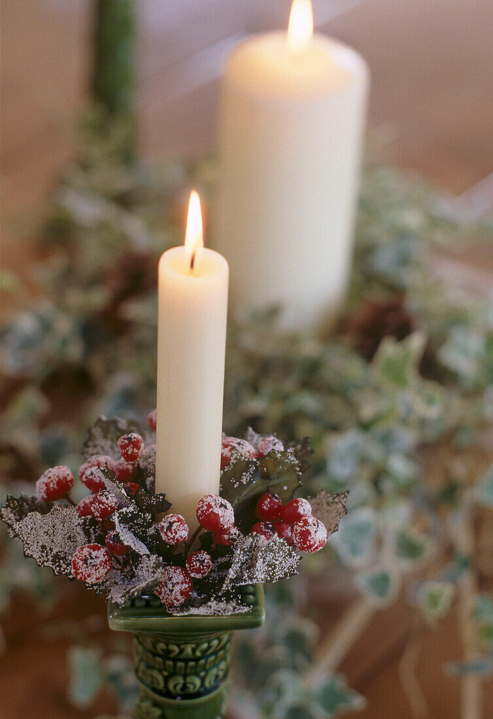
Q1. Is the breadth of the holly leaf seen at [258, 482] smaller than 5 cm?
A1. Yep.

Q2. Please, the length of the white pillar candle seen at [190, 368], in centimetres?
A2. Approximately 10.8 cm.

Q3. Does the white pillar candle seen at [190, 368] fit in 0.8 cm of space side to side?
A3. Nope.

